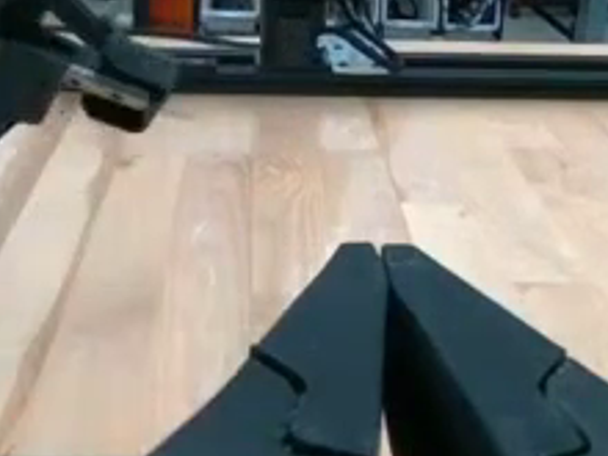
what is distance between pixel (473, 349) and pixel (603, 29)
[1] 258.2 cm
[2] 364.1 cm
[3] 183.0 cm
-> 1
What's the depth of pixel (29, 280) in this frame?
[1] 24.9 cm
[2] 46.9 cm
[3] 88.2 cm
-> 2
For pixel (578, 81) and pixel (219, 1), which is farther from the camera?
[1] pixel (578, 81)
[2] pixel (219, 1)
-> 2
Is pixel (473, 349) or is pixel (603, 29) the farther one from the camera?
[1] pixel (603, 29)
[2] pixel (473, 349)
-> 1
Give the depth of pixel (59, 333) relative to the camera.
[1] 42.8 cm
[2] 20.5 cm
[3] 89.3 cm
[4] 186.7 cm
-> 1
Can you tell how far pixel (476, 261) is from the camera?
[1] 91.2 cm
[2] 51.3 cm
[3] 16.2 cm
[4] 28.8 cm
-> 2
